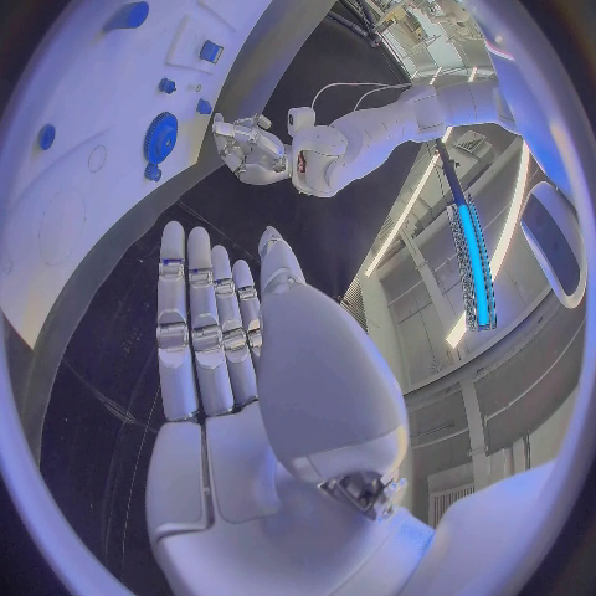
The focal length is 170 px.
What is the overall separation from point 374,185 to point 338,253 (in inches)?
20.73

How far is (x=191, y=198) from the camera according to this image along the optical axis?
0.787m

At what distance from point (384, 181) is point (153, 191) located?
1.431m

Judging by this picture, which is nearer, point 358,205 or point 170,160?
point 170,160

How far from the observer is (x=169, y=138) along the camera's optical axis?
0.492 ft

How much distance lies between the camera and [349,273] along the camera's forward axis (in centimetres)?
138.4

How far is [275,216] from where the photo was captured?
108.9cm

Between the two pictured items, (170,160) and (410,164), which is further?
(410,164)

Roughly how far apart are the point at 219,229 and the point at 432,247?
3.091 meters

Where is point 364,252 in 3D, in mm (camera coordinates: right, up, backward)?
(602, 298, -1312)

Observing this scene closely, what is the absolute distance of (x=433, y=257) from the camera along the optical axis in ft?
7.069

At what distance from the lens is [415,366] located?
213.4 cm

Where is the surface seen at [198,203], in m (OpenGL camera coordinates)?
(-0.541, 0.432, -0.814)

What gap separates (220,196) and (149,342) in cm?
75.9

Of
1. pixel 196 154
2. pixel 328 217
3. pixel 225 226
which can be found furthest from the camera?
pixel 328 217

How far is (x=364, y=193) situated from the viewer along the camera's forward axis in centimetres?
110.9

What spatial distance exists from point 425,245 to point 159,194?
10.815ft

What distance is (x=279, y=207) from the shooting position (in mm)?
1072

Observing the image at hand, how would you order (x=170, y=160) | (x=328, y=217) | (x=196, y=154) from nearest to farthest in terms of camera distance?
(x=170, y=160) → (x=196, y=154) → (x=328, y=217)

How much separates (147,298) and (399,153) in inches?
71.04

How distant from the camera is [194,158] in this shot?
0.913ft

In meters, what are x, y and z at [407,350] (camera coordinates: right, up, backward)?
(1.862, -0.695, -2.285)

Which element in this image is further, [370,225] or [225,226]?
[370,225]
